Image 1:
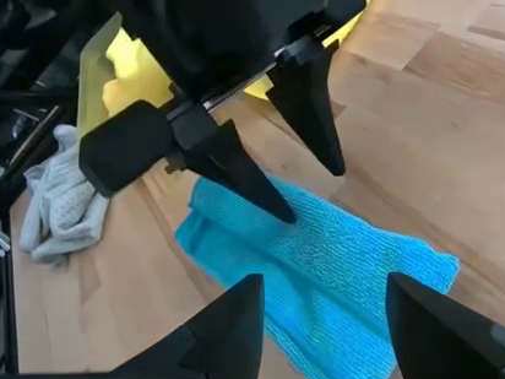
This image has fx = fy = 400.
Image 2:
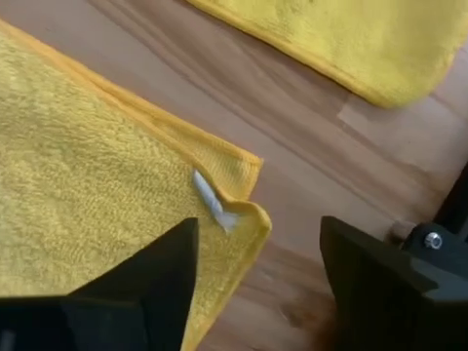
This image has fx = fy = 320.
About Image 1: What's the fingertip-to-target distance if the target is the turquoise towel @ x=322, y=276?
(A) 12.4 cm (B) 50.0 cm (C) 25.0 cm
A
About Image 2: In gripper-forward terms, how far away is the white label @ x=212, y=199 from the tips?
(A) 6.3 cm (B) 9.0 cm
A
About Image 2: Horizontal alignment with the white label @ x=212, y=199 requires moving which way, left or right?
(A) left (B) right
A
